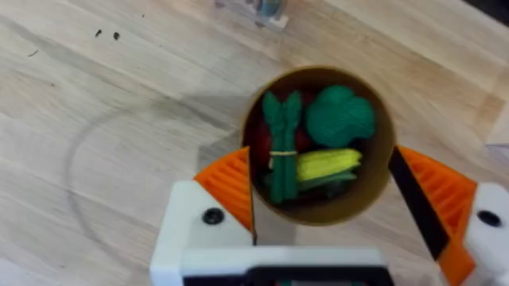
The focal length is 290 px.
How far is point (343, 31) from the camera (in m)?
0.349
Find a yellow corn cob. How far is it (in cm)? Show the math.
Position in the image: (320, 163)
Edge pixels: (297, 168), (361, 154)
Span in the image = sqrt((361 - 297)^2 + (168 - 154)^2) = 66 px
Actual span ≈ 5.8 cm
Distance from the camera = focal length * actual span / span in the image = 290 * 5.8 / 66 = 25.5 cm
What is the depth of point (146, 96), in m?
0.322
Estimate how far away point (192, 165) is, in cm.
32.8
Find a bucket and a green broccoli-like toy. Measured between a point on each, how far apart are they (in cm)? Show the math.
Bucket: pixel (312, 210), depth ≈ 28.1 cm
Green broccoli-like toy: pixel (339, 114), depth ≈ 23.8 cm
Gap in the image plane ≈ 9.0 cm
Depth gap = 28.1 - 23.8 = 4.3 cm
Total distance = sqrt(gap in the image plane^2 + depth gap^2) = sqrt(9.0^2 + 4.3^2) = 10.0 cm
